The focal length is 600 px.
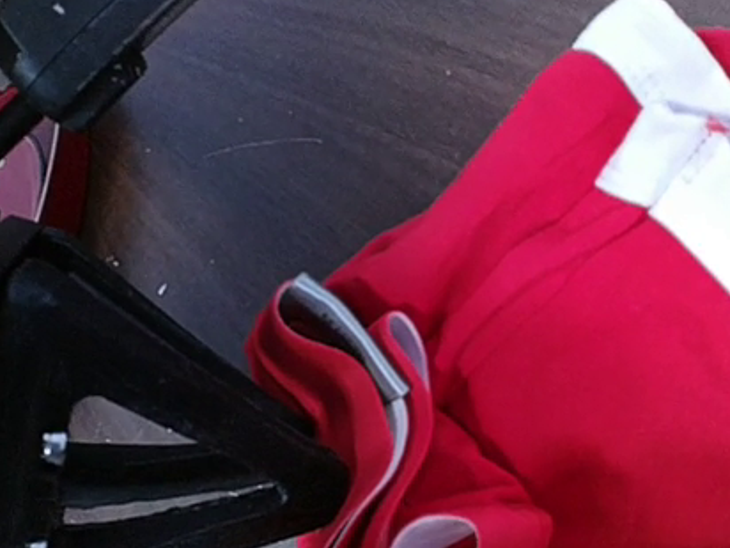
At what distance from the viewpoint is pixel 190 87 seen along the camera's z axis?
246 millimetres

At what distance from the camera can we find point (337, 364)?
13.2 cm

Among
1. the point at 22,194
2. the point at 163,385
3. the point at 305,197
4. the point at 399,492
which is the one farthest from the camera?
the point at 22,194

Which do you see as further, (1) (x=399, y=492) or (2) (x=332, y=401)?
(2) (x=332, y=401)

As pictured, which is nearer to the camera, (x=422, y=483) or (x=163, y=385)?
(x=163, y=385)

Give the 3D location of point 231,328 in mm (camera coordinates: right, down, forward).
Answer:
(-42, 17, 185)

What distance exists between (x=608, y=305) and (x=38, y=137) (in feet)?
0.879

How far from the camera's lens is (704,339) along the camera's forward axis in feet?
0.331

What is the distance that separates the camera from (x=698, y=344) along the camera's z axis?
0.101 metres

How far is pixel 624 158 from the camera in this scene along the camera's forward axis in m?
0.113

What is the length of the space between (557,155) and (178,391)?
85 millimetres

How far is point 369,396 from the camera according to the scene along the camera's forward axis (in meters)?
0.126

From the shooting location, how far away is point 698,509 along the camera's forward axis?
0.096 m

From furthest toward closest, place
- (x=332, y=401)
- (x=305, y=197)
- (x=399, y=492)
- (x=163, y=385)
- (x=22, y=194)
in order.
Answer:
(x=22, y=194)
(x=305, y=197)
(x=332, y=401)
(x=399, y=492)
(x=163, y=385)

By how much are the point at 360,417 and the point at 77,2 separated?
0.098 m

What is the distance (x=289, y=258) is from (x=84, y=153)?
14.3 cm

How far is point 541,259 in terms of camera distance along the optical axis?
0.381 ft

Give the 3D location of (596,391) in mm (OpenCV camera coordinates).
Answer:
(44, 22, 108)

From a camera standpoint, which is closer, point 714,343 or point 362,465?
point 714,343

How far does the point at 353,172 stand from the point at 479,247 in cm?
7.1

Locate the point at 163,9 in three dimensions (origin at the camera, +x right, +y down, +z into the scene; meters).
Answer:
(-0.033, -0.044, 0.089)

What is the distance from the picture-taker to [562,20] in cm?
16.8

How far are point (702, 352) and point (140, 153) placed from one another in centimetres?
22.6
